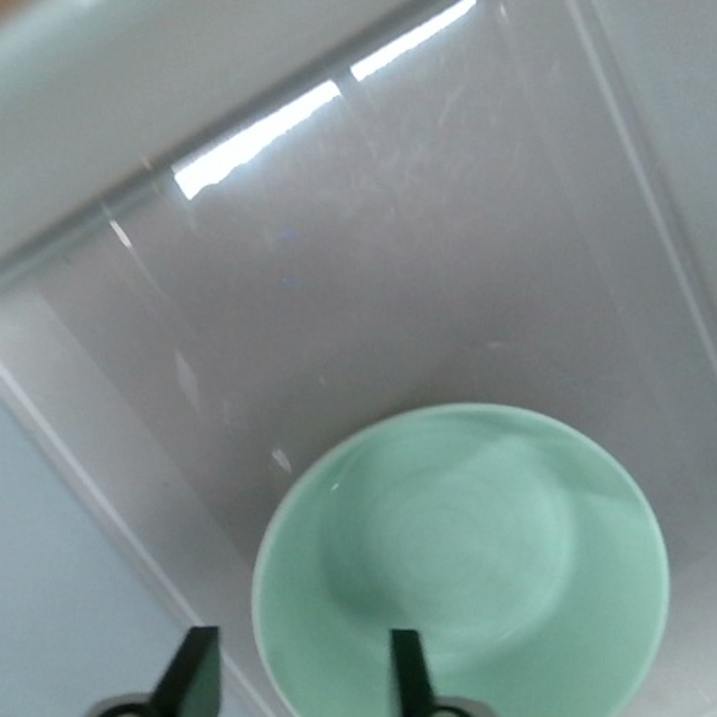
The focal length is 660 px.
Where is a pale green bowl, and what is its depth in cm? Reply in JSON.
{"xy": [481, 527], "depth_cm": 24.1}
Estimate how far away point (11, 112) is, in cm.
19.2
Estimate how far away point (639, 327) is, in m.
0.222
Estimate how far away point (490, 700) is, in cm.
24.4
